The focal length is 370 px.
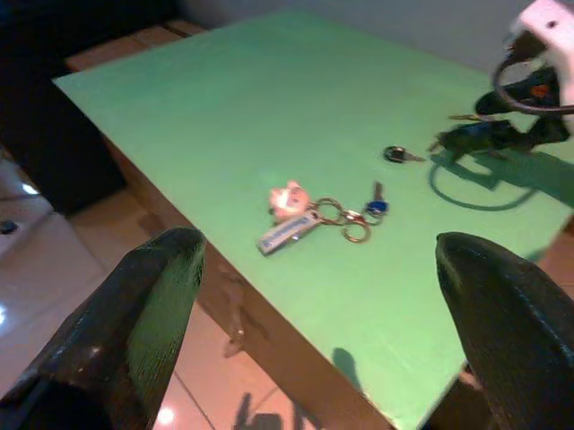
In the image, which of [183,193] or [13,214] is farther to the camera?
[13,214]

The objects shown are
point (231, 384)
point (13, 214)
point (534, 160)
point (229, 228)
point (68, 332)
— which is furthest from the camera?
point (13, 214)

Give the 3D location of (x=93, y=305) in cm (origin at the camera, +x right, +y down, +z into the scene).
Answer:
(-3.4, 1.5, 6.3)

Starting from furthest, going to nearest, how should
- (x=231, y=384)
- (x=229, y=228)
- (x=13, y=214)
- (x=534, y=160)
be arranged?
(x=13, y=214) → (x=231, y=384) → (x=534, y=160) → (x=229, y=228)

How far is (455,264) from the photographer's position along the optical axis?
8.9 cm

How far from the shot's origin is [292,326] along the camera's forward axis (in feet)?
0.868

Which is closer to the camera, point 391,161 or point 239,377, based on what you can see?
point 391,161

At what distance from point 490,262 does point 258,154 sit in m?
0.333

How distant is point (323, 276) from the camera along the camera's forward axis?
0.291 metres

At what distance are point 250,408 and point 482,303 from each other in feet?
2.431

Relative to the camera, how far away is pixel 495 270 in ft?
0.246

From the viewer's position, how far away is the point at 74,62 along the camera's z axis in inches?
31.87

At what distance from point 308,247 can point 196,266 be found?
220 millimetres

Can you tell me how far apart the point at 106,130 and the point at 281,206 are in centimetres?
25.0

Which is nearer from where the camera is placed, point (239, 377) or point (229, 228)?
point (229, 228)

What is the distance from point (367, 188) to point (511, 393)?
0.299 metres

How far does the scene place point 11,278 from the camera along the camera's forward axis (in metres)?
0.894

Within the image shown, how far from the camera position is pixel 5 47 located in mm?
755

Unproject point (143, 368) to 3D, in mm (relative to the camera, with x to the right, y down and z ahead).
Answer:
(-27, 28, 66)

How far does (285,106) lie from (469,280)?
0.410 metres

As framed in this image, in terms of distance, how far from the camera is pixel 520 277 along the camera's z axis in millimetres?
70

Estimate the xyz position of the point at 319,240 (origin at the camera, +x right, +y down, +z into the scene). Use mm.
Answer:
(26, 20, 314)

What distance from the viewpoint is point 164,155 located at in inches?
15.38
